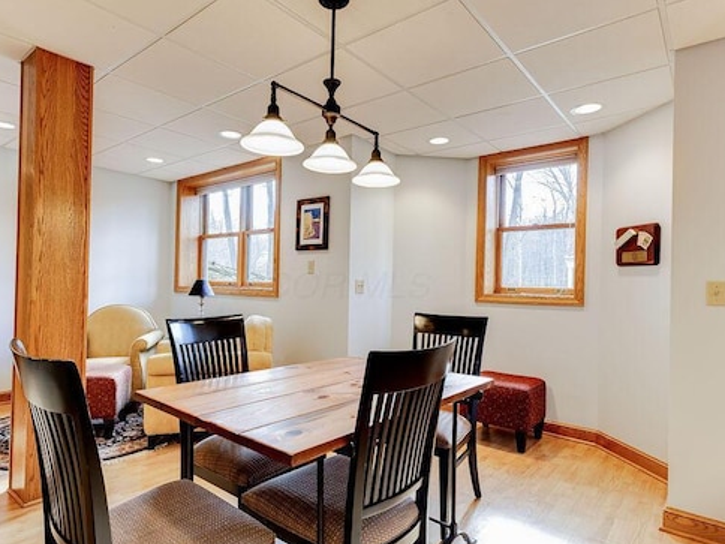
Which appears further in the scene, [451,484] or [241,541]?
[451,484]

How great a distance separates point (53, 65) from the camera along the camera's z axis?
230 centimetres

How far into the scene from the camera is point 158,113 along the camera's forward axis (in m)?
3.18

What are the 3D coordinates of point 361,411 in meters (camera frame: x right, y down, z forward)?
(-0.01, 0.39, 1.25)

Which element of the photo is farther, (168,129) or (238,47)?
(168,129)

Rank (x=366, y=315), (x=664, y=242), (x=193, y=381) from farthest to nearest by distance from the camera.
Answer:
(x=366, y=315)
(x=664, y=242)
(x=193, y=381)

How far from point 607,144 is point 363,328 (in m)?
2.36

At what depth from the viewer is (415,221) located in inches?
166

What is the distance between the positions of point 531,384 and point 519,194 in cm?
165

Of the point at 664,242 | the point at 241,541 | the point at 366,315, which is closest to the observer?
the point at 241,541

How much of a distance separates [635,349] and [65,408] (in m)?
3.44

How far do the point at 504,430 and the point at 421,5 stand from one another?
321 centimetres

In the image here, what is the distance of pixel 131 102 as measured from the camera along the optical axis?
298 cm

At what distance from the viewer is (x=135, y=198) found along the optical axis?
5.09 meters

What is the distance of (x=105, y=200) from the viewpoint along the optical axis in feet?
15.8

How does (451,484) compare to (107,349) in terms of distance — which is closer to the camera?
(451,484)

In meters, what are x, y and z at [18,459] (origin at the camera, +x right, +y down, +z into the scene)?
(-1.86, 1.01, 2.28)

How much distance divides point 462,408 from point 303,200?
2205 millimetres

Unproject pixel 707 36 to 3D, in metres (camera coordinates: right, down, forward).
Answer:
(1.60, -1.09, 2.24)

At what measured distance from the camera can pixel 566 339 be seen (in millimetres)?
3685

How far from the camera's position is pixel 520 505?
8.24ft

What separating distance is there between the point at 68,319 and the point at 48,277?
0.24 meters

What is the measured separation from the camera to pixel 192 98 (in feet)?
9.56
